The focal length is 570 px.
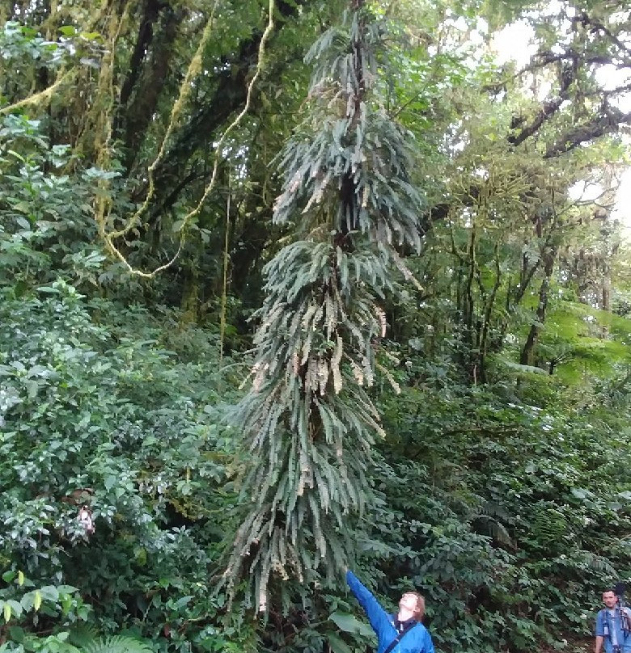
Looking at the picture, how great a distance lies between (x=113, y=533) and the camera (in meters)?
3.52

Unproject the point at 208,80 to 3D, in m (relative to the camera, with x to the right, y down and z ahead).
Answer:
(-1.28, -2.94, 6.80)

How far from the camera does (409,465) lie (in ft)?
21.9

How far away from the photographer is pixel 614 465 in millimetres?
8250

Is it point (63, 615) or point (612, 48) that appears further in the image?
point (612, 48)

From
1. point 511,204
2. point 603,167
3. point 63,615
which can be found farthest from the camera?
point 603,167

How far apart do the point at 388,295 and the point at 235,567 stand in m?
5.21

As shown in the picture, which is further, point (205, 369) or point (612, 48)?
point (612, 48)

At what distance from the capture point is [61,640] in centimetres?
282

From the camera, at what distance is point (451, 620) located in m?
5.41

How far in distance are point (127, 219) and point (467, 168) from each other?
5464mm

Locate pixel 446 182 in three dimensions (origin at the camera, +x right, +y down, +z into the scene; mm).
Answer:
(2012, -2210, 8734)

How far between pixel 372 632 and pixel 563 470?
4.83 metres

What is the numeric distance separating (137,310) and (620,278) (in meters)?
10.6

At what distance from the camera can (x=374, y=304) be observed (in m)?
3.53

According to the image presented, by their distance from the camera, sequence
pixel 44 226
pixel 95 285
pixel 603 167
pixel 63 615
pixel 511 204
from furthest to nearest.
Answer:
1. pixel 603 167
2. pixel 511 204
3. pixel 95 285
4. pixel 44 226
5. pixel 63 615

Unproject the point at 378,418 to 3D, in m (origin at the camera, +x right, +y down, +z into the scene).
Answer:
(0.39, 0.57, 3.53)

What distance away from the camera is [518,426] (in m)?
7.74

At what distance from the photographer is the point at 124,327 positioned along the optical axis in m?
5.18

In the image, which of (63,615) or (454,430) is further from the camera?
(454,430)

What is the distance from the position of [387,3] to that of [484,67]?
193 cm

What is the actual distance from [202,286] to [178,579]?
14.1 ft

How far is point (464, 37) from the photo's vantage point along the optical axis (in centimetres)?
977
